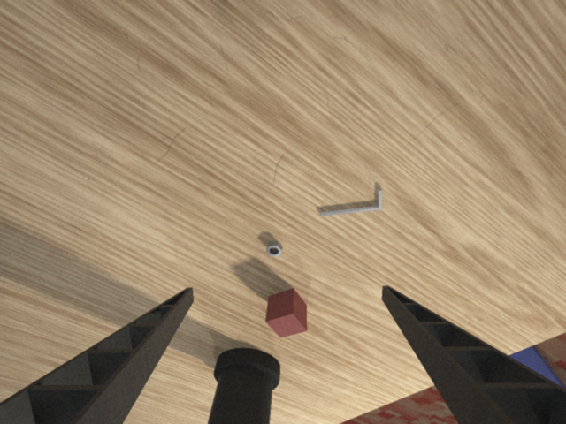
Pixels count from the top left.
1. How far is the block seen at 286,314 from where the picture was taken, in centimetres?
24.7 cm
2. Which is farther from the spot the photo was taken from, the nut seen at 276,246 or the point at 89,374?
the nut seen at 276,246
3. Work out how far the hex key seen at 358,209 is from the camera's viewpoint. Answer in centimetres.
20.9 cm
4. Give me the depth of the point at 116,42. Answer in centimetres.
15.8 cm
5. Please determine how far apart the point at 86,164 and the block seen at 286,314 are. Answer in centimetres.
21.3 cm
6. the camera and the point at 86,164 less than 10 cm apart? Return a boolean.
false
